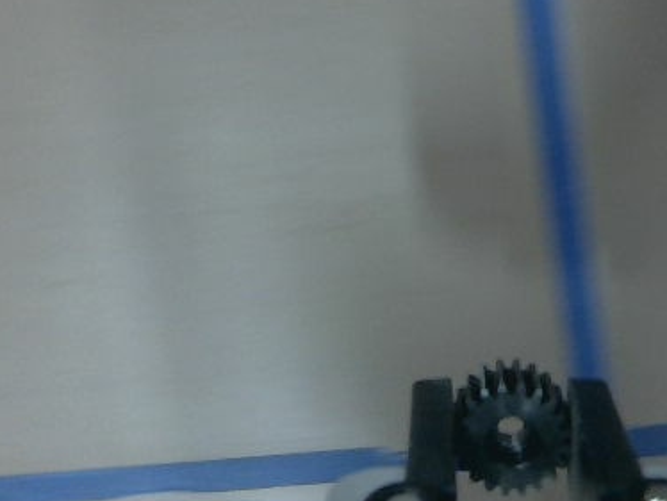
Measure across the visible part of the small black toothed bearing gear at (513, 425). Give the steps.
True span ≈ 2.3 cm
Endpoints: (513, 362), (513, 489)
Span in pixels = 489 - 362 = 127 px
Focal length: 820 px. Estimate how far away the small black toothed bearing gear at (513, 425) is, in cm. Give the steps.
Distance = focal length * true span / span in pixels = 820 * 2.3 / 127 = 14.9 cm
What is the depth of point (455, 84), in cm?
20.2
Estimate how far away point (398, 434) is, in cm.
21.9
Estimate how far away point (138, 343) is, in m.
0.215
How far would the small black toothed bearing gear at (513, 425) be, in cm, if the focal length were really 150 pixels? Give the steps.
Distance = focal length * true span / span in pixels = 150 * 2.3 / 127 = 2.7 cm
